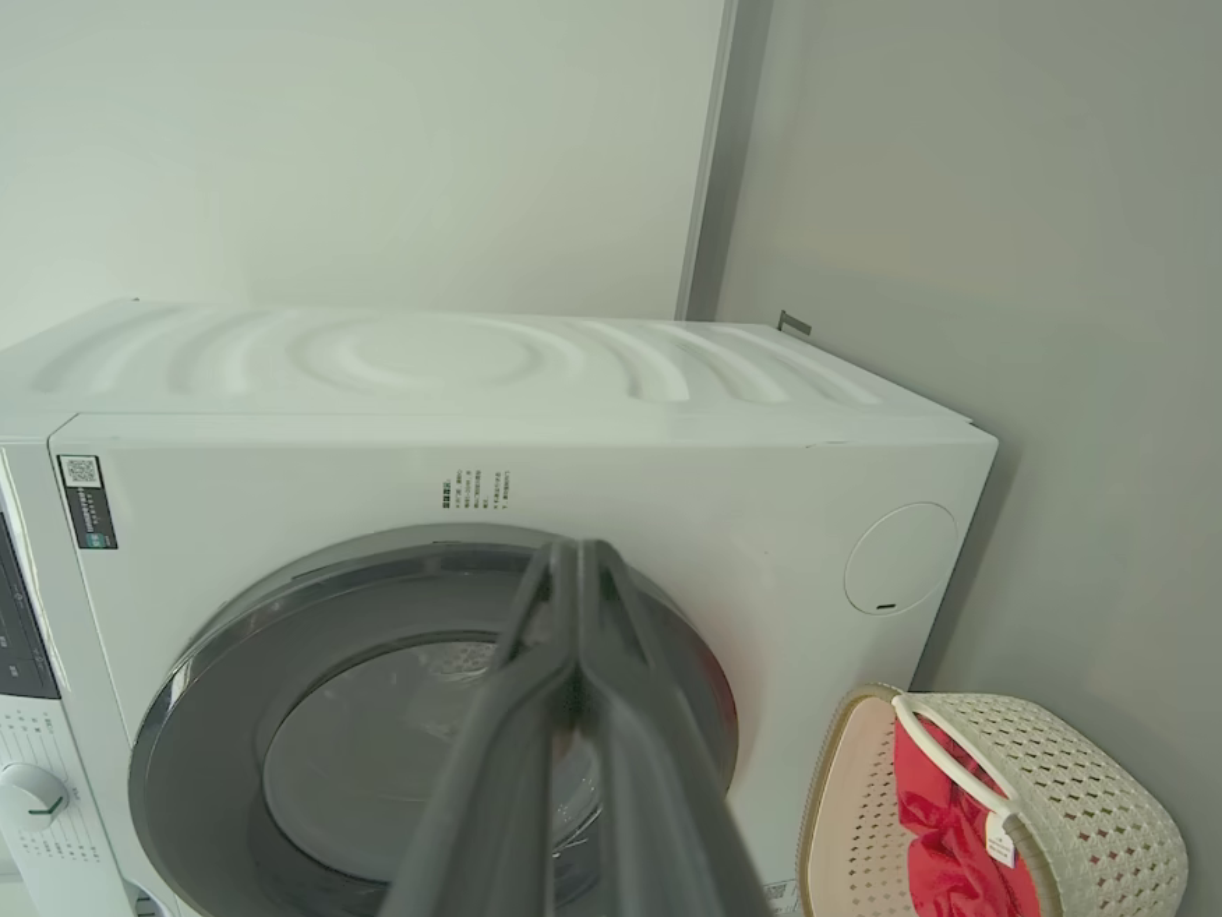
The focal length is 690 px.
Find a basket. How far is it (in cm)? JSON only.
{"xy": [1111, 833], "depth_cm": 35.3}
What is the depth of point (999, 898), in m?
0.41
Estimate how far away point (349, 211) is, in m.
0.85
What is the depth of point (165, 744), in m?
0.40
